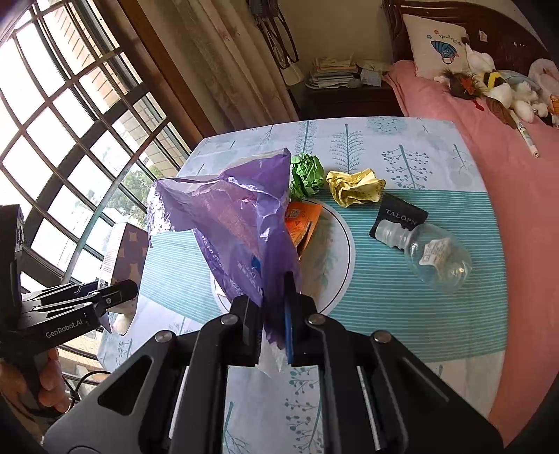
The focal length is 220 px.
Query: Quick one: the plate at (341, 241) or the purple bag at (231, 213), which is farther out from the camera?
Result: The plate.
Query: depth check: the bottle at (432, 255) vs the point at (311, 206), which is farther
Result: The point at (311, 206).
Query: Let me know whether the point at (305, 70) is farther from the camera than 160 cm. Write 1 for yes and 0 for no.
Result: 0
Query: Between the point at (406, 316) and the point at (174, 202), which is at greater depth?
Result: The point at (406, 316).
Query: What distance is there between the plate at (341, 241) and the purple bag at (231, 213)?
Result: About 21.0 cm.
